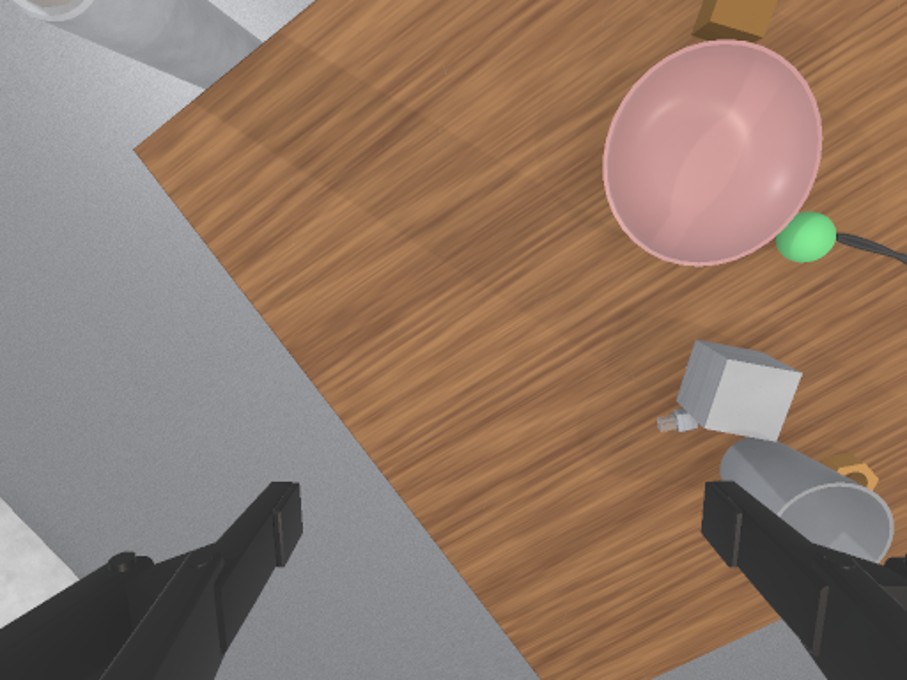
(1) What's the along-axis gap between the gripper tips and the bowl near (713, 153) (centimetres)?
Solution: Approx. 31.1 cm.
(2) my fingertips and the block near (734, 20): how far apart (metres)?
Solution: Approx. 0.397 m.
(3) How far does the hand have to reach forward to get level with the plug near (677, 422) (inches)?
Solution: Approx. 12.5 in.
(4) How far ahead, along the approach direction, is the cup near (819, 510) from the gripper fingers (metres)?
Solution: Approx. 0.283 m.
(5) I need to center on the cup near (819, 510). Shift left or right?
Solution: Right.
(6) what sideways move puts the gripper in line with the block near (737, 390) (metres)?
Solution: Right 0.206 m.
